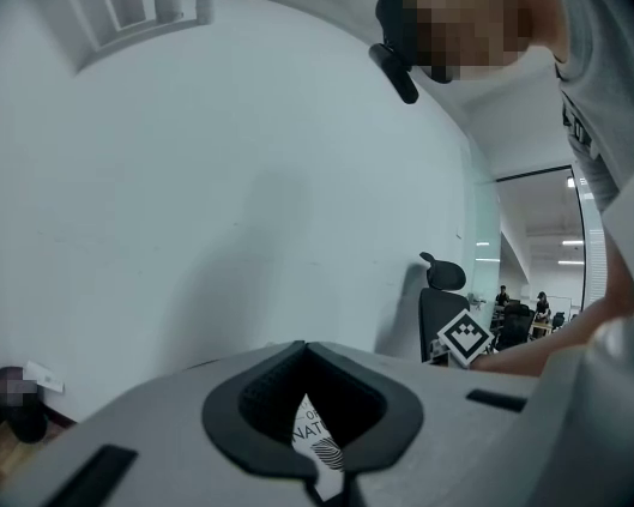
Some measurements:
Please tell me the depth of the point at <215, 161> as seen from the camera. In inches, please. 19.0 in
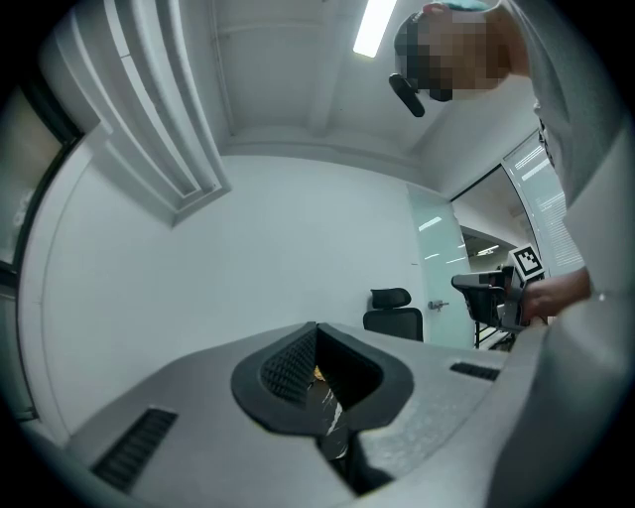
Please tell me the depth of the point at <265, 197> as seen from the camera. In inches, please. 50.6 in
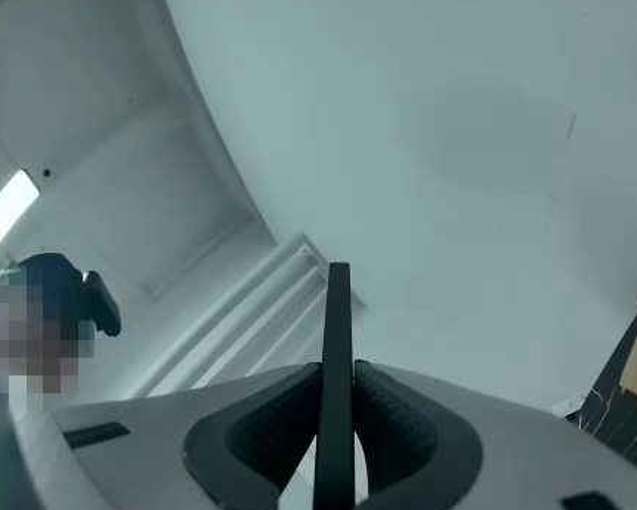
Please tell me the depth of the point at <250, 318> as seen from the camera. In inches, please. 51.8 in
